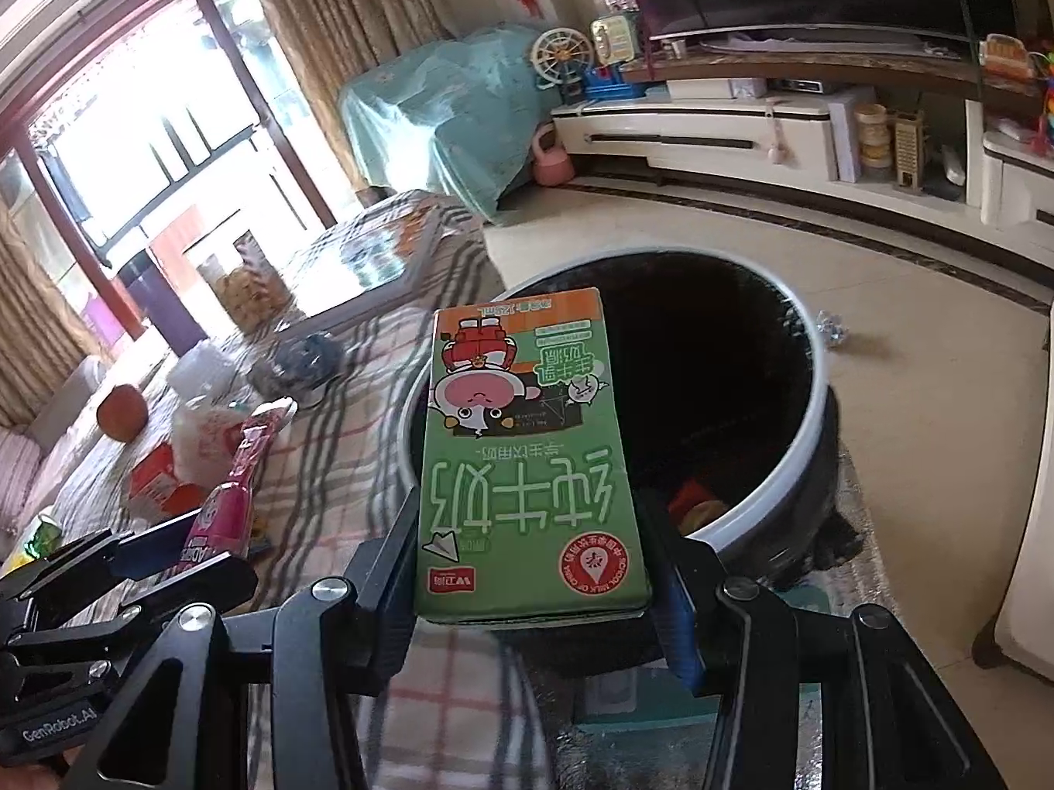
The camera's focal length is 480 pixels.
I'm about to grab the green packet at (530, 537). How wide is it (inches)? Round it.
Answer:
roughly 2 inches
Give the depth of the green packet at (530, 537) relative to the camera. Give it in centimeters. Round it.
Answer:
Maybe 9 centimeters.
